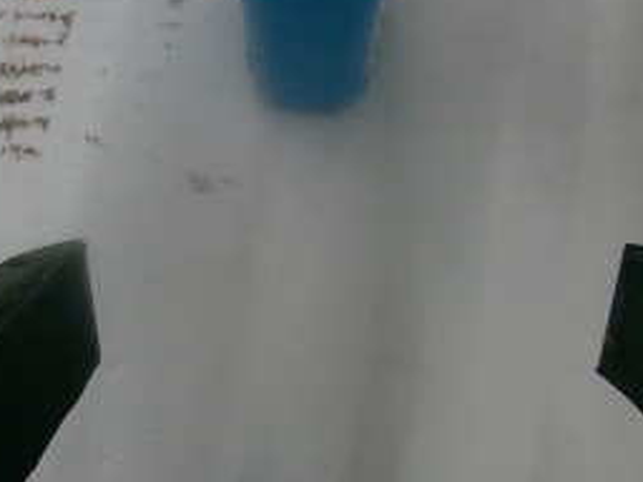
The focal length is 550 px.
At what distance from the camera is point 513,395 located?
185 millimetres

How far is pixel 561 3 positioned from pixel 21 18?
0.689ft

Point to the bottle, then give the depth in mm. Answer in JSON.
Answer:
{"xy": [315, 18], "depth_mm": 149}

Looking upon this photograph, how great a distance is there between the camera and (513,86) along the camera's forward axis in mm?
208

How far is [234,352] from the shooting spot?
18.4 cm

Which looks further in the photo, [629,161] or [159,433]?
[629,161]

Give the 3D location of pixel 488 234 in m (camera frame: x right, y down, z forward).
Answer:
(0.059, -0.002, 0.196)

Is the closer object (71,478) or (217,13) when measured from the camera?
(71,478)

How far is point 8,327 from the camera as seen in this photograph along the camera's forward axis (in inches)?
2.72

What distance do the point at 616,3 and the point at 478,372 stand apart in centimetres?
15.3

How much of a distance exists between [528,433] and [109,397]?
0.140 meters

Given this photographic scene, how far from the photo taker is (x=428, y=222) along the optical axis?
19.6cm

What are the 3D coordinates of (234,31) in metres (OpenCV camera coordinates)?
(-0.034, -0.081, 0.208)

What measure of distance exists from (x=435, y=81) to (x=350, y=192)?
2.13 inches

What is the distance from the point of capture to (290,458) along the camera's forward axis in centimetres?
17.7

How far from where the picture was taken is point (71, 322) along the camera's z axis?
8.4cm

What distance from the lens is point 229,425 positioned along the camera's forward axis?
179 mm
